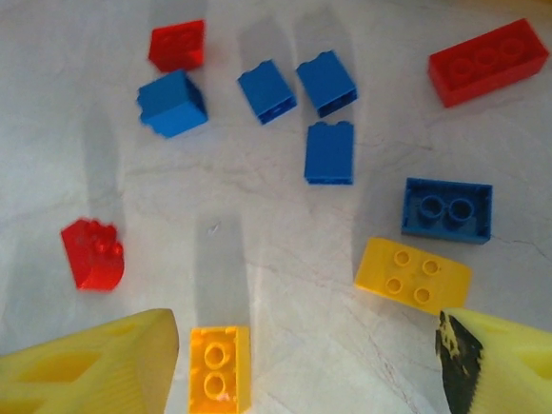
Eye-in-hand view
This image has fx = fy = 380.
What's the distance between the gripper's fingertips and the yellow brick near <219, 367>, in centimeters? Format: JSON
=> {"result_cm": 15.5}
